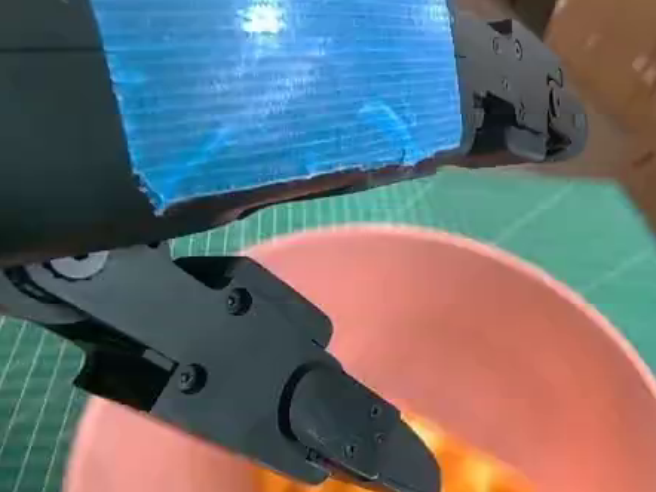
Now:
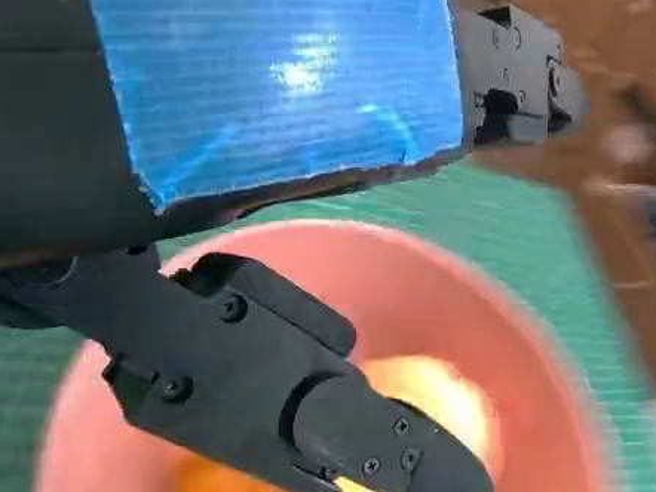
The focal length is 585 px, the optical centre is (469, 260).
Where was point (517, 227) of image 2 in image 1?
[579, 220]
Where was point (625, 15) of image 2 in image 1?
out of view
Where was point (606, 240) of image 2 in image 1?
out of view
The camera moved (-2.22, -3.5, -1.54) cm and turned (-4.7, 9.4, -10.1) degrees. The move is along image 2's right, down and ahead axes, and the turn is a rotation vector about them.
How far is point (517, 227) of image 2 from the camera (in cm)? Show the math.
Match in image 1: (579, 220)
Lens distortion: small
Corrected for the turn = (579, 220) rotated by (4.7, -9.4, 10.1) degrees = (492, 184)
Shift in y = 184 − 227 = -43 px
Pixels from centre = 184 − 260 = -76 px
Depth = (focal length × move down − pixels from centre × move ahead) / shift = (585 × (-3.5) − (-76) × (-1.54)) / (-43) = (-2047.5 − 117.04) / (-43) = -2164.54 / (-43) = 50.3 cm
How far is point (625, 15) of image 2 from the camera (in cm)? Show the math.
Match in image 1: out of view, so can't triangulate
Depth by eye ≈ 182.1 cm
